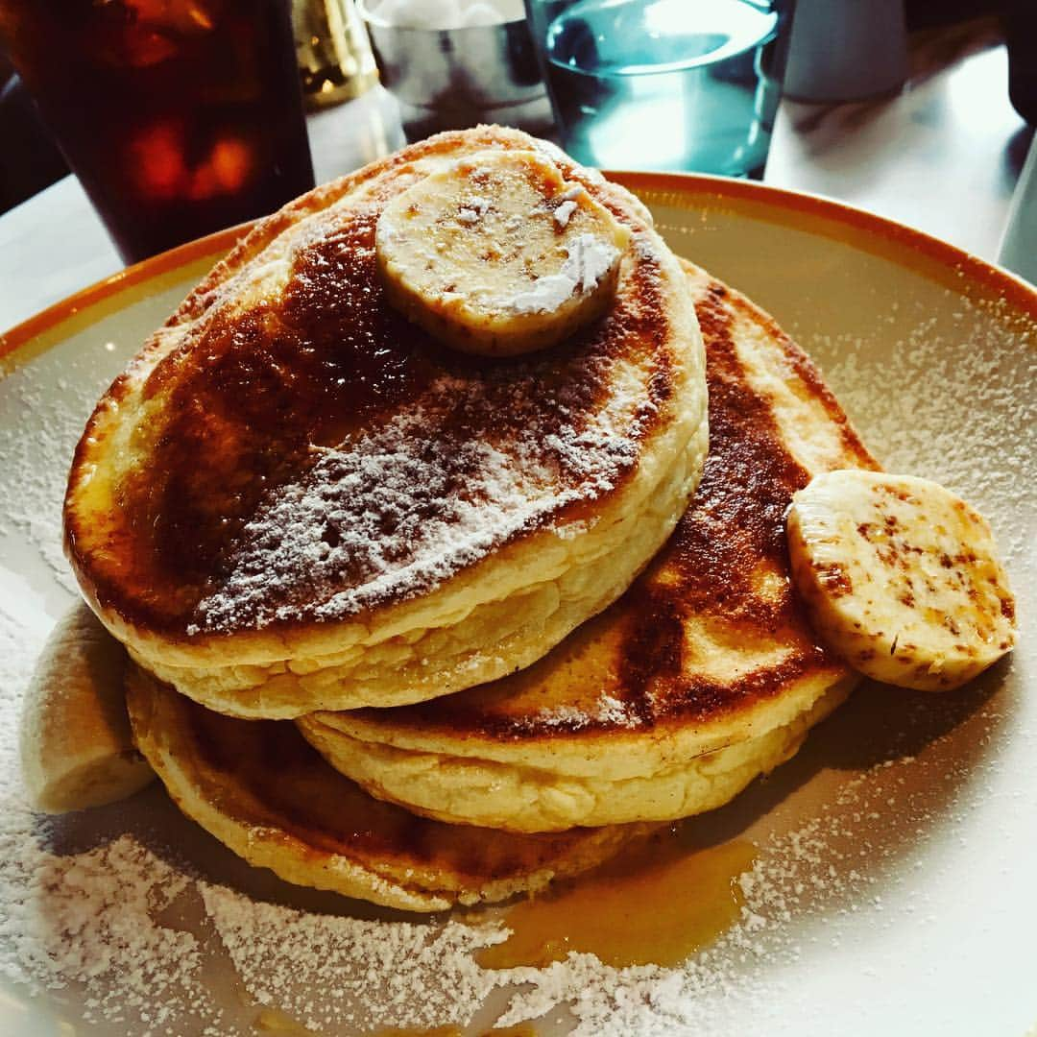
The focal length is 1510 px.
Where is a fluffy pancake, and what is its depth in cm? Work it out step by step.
Position in the image: (380, 465)
Edge pixels: (75, 563), (702, 361)
Size in the image = sqrt((702 - 75)^2 + (563 - 361)^2) = 659 px
Physical size ≈ 11.0 cm
Distance = focal length * physical size / size in the image = 1510 * 11.0 / 659 = 25.2 cm
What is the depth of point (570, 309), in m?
0.255
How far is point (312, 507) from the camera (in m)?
0.247
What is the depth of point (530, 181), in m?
0.277
